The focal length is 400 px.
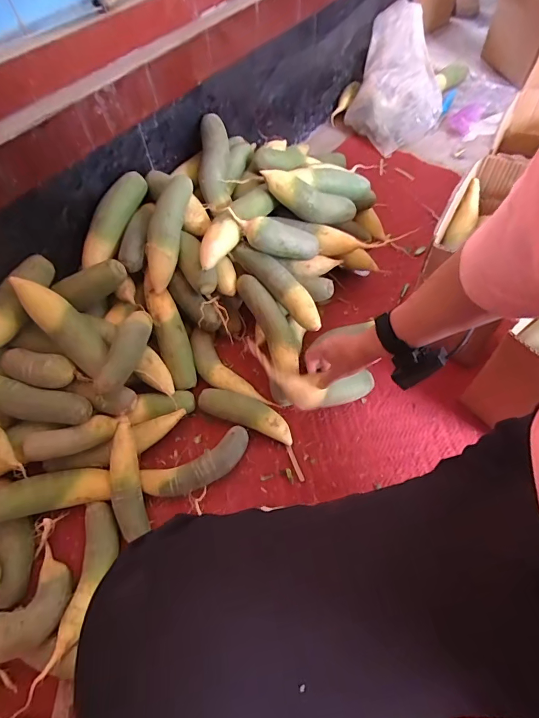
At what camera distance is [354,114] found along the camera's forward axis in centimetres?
118.4

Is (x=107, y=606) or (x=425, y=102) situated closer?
(x=107, y=606)

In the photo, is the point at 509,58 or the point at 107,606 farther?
the point at 509,58

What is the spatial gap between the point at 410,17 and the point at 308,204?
900 mm

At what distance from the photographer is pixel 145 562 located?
0.746ft

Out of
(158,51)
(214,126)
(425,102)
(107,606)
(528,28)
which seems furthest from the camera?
(528,28)

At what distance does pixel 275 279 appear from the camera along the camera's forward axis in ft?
2.399

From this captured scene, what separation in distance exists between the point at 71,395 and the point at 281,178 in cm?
54.1

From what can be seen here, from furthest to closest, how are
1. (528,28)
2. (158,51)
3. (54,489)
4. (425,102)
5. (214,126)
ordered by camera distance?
(528,28)
(425,102)
(214,126)
(158,51)
(54,489)

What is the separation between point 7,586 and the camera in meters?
0.577

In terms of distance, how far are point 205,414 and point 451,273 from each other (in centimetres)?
49.0

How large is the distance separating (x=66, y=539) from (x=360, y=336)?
563mm

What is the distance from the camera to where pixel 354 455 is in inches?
27.24

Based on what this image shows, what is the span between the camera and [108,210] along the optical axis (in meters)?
0.754

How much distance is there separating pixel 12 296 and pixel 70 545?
1.375 ft

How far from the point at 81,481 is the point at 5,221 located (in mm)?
441

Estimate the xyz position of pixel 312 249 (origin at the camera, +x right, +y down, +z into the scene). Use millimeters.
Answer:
(82, -209, 759)

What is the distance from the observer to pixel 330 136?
1.228 meters

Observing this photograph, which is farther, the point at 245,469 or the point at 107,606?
the point at 245,469

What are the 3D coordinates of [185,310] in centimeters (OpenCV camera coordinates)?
(-16.8, -9.7, 79.1)

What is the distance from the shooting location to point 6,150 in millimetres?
578

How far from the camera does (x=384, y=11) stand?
1.162 m

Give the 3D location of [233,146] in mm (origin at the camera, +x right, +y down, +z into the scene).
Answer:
(-80, -473, 883)
